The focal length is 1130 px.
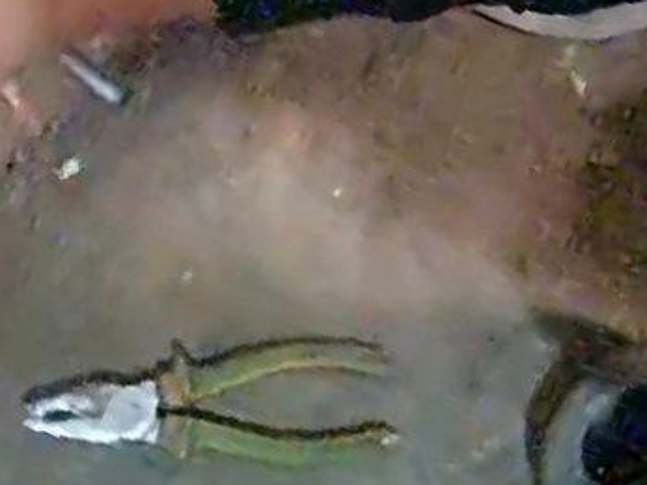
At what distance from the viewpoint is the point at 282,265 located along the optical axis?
570mm

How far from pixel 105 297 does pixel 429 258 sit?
0.165 metres

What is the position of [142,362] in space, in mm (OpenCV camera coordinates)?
(-89, 59, 553)

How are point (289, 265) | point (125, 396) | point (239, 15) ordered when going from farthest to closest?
point (289, 265), point (125, 396), point (239, 15)

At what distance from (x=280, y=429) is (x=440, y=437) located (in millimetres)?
76

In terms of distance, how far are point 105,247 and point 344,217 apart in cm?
12.3

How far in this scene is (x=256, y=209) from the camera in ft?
1.893

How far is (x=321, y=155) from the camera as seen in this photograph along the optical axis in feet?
1.937

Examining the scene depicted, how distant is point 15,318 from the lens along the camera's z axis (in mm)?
540

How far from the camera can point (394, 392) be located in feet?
1.802

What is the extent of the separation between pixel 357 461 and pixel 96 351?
0.443 feet

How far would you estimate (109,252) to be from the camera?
1.833 feet

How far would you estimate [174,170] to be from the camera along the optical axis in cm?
57.2

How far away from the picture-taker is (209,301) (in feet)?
1.851

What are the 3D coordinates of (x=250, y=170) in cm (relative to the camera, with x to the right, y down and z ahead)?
(-3.8, -3.7, 58.2)

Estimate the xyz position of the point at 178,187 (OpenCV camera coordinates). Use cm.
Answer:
(-7.4, -2.8, 57.1)

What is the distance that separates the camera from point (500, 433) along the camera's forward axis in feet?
1.796

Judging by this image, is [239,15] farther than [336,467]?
No

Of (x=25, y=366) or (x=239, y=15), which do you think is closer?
(x=239, y=15)

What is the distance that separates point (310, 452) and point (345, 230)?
0.116 metres

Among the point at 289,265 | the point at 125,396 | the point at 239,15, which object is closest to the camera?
the point at 239,15

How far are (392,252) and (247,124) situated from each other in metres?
0.100

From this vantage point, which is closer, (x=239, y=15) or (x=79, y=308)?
(x=239, y=15)
